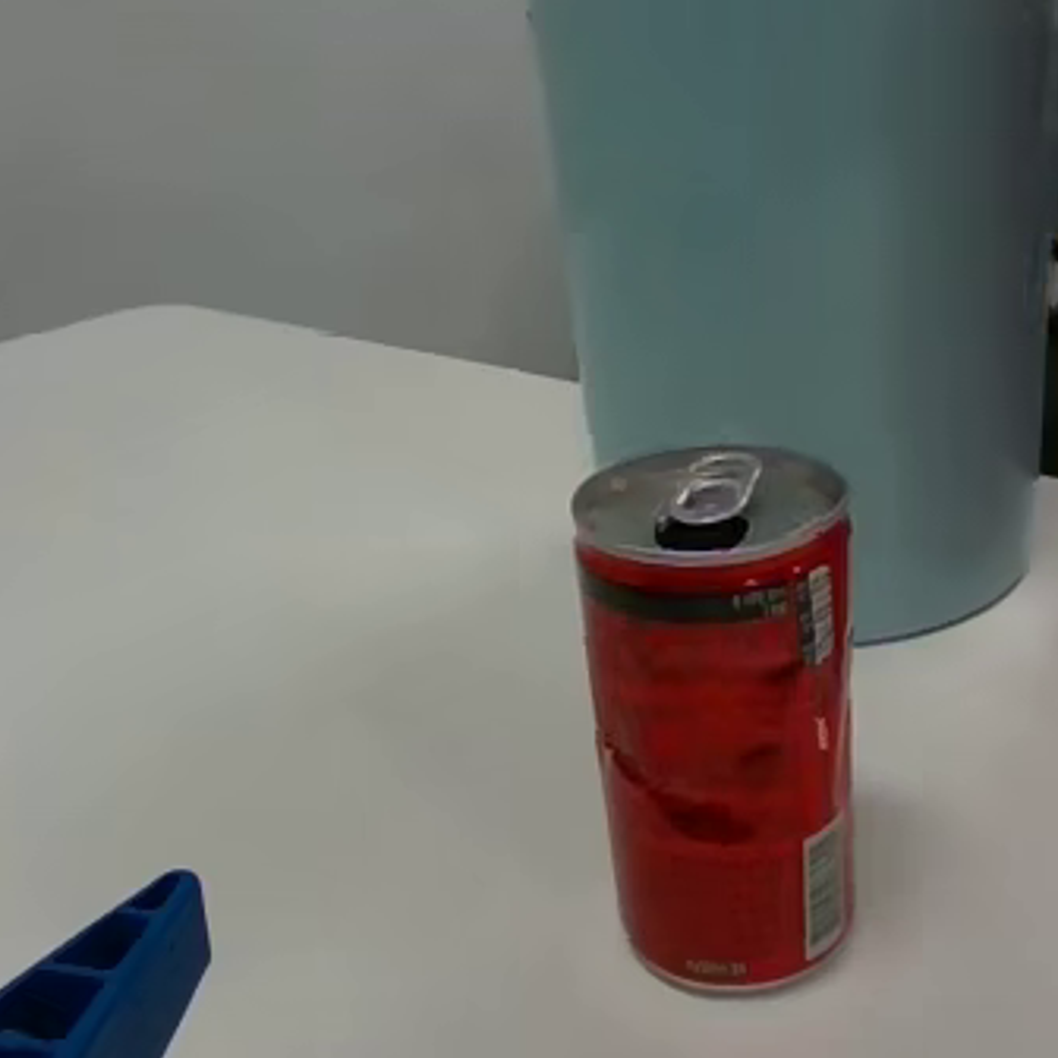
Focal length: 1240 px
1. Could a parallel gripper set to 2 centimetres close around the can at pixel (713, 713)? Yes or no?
no
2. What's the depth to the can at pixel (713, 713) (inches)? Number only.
8.7
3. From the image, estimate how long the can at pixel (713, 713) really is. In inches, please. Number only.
4.4
